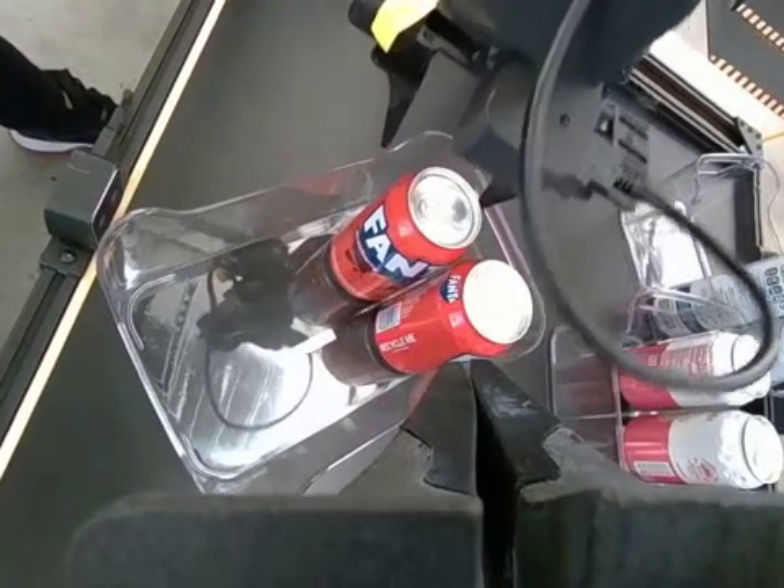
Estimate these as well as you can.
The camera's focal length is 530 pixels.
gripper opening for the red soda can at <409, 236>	6 centimeters
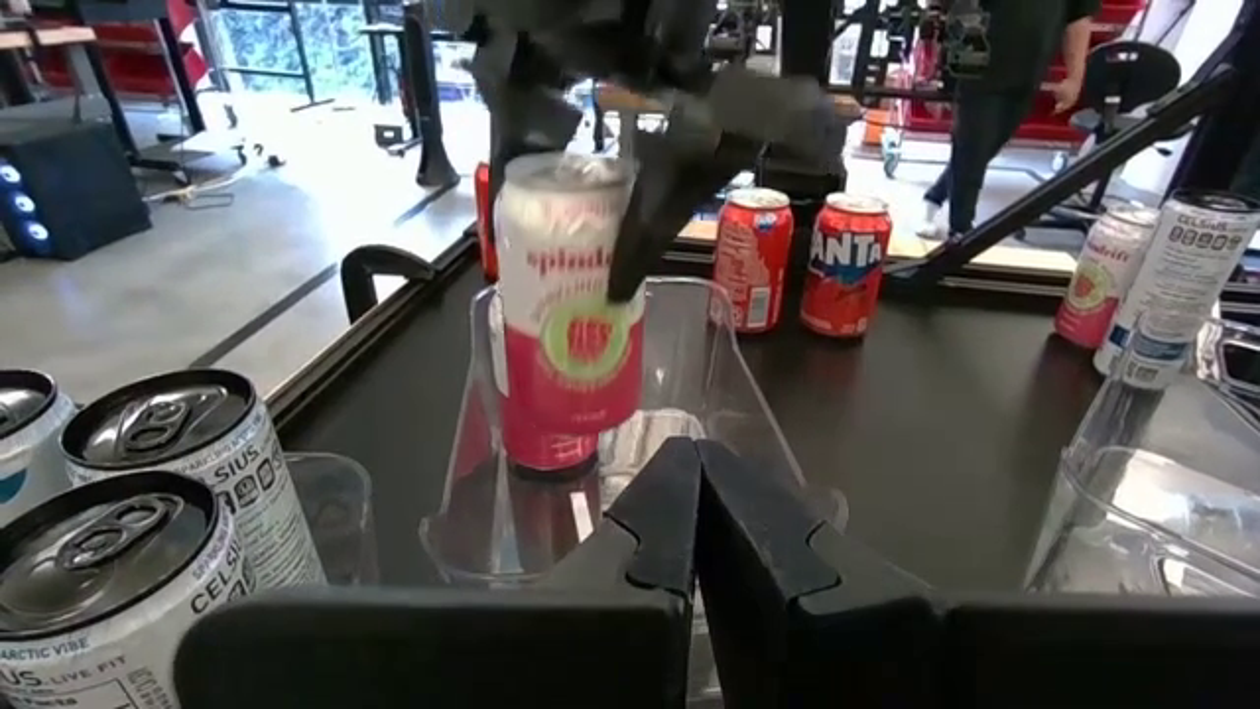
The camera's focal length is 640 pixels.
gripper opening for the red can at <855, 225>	6 centimeters
